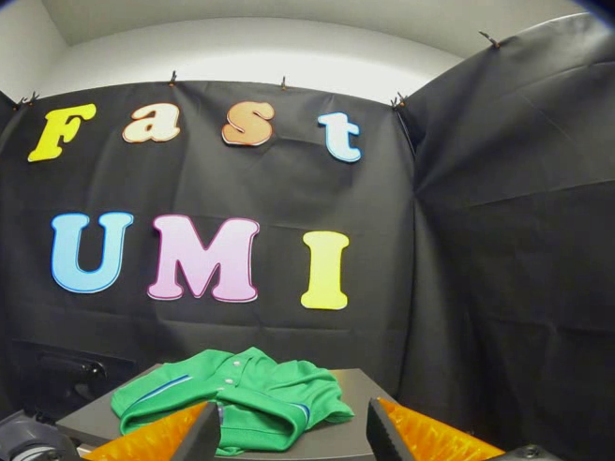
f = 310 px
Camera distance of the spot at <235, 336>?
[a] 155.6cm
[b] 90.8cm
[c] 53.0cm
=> [b] 90.8cm
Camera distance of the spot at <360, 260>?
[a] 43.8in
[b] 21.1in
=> [a] 43.8in
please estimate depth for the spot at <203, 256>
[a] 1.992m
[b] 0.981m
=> [b] 0.981m
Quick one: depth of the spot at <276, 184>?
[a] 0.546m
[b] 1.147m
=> [b] 1.147m
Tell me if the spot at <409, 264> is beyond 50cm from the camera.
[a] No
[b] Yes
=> [b] Yes
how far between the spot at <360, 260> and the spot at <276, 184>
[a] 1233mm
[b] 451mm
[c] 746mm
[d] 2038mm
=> [b] 451mm
